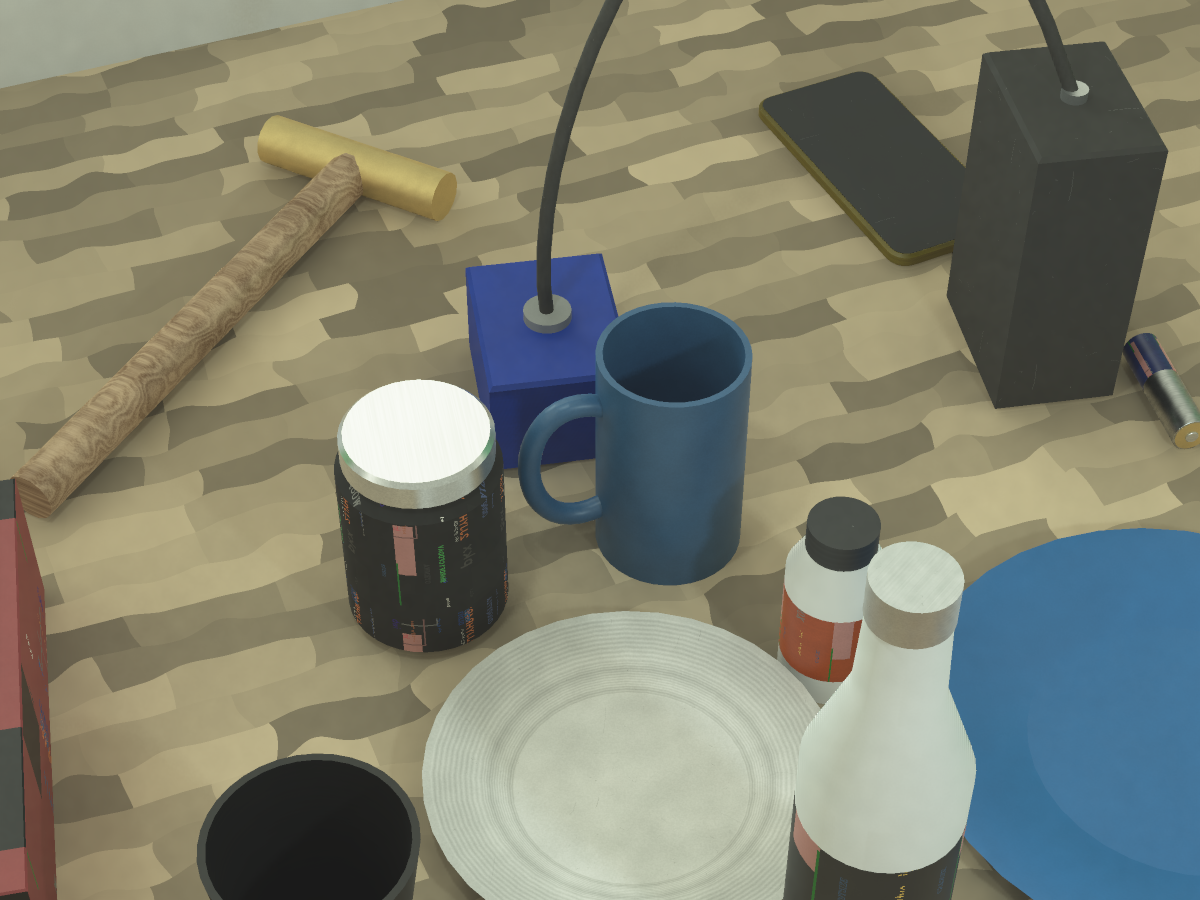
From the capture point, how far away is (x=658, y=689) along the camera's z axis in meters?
0.94

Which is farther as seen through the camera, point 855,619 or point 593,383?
point 593,383

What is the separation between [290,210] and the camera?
44.81 inches

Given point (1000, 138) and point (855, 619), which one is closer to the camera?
point (855, 619)

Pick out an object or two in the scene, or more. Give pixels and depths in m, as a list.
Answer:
- bottle (827, 593): 0.894 m

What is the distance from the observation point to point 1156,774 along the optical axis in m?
0.91

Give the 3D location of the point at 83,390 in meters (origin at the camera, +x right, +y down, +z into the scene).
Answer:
(-0.254, -0.029, 1.078)

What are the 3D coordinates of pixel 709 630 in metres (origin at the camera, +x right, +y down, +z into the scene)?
(0.047, 0.078, 0.949)

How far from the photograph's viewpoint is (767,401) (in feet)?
3.52

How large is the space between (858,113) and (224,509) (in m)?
0.44

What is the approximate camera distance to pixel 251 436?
1055 mm

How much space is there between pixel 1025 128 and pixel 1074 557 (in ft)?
0.63

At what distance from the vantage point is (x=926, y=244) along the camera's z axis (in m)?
1.15

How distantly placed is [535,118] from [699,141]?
9.4 cm

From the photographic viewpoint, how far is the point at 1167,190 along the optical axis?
1.19 metres

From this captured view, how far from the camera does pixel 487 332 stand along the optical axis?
1027 mm

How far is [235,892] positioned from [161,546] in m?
0.24

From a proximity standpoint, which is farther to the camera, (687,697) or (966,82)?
(966,82)
